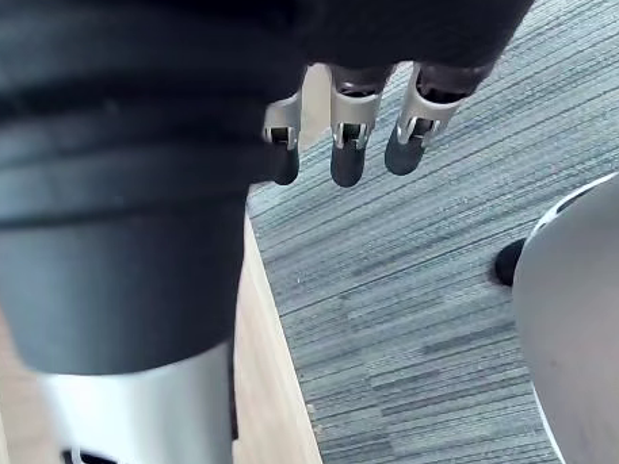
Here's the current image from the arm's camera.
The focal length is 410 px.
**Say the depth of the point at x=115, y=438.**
5.5 cm.

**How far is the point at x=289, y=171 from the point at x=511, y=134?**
48.3 cm.

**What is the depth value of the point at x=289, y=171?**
17.9 cm.

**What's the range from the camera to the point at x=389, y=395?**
57.8 cm.

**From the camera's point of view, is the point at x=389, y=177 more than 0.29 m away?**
Yes.

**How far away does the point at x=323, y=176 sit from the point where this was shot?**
67.0 cm.

